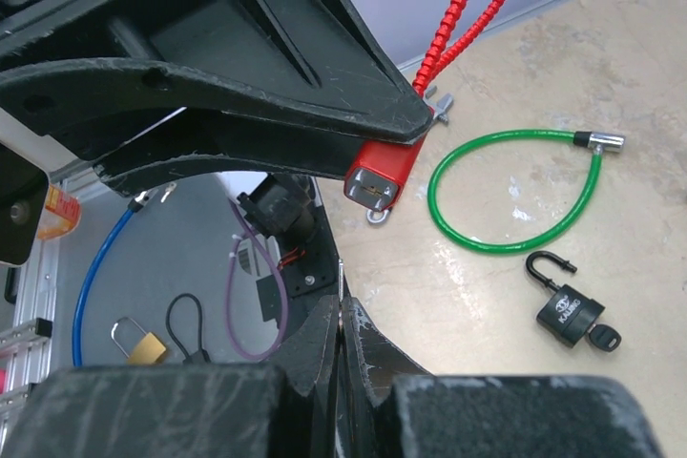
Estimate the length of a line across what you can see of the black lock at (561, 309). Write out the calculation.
Physical size ≈ 5.5 cm
Endpoints: (541, 324), (582, 295)
Size in the image = sqrt((582 - 541)^2 + (324 - 295)^2) = 50 px
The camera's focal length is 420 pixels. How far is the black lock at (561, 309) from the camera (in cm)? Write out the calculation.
Depth = focal length * physical size / size in the image = 420 * 5.5 / 50 = 46.2 cm
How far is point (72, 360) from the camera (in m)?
0.644
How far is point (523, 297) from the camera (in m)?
0.498
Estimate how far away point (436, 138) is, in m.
0.633
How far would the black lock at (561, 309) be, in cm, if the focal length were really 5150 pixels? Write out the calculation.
Depth = focal length * physical size / size in the image = 5150 * 5.5 / 50 = 566.5 cm
